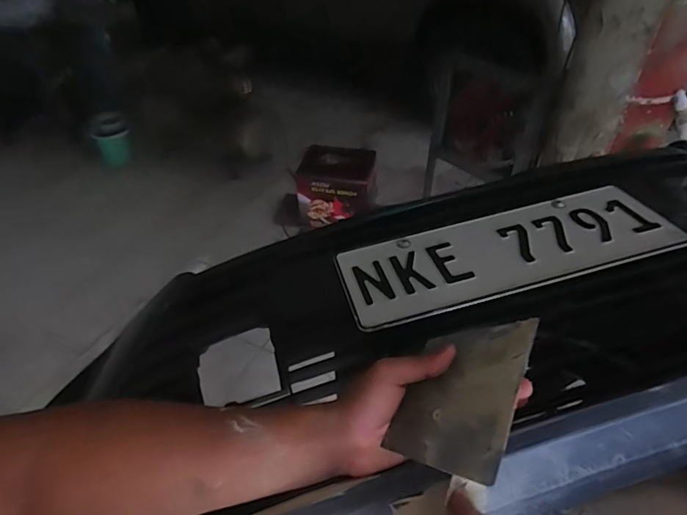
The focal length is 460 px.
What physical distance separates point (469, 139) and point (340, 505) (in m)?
1.89

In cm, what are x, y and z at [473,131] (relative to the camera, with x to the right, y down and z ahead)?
(55.6, -54.0, 199.0)

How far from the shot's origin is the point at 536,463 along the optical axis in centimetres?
37.2

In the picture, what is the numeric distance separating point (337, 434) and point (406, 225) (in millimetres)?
319

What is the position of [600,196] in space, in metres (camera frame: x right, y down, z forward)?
(0.332, -0.079, 0.598)

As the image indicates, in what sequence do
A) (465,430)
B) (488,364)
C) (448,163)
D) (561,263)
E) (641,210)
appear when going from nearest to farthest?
(465,430)
(488,364)
(561,263)
(641,210)
(448,163)

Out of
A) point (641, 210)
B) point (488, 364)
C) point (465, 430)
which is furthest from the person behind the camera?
point (641, 210)

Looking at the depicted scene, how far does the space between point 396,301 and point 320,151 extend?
1.81 metres

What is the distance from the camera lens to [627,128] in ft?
4.89

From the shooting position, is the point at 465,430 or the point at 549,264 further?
the point at 549,264

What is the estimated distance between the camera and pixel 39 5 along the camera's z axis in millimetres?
2127

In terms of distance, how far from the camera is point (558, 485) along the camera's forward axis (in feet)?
1.24

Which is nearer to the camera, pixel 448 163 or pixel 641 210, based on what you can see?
pixel 641 210

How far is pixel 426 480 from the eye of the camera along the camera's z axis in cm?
36.2

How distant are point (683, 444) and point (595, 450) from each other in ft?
0.27

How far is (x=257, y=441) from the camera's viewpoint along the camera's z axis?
1.184 ft

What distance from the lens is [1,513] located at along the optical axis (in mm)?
302

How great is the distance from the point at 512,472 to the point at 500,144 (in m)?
1.84

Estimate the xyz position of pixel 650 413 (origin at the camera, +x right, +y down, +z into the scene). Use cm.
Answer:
(25.0, 12.7, 37.6)

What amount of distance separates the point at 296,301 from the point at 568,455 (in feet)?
1.00

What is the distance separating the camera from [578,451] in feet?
1.22

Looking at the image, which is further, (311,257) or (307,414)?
(311,257)

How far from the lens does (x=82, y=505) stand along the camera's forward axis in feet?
1.06
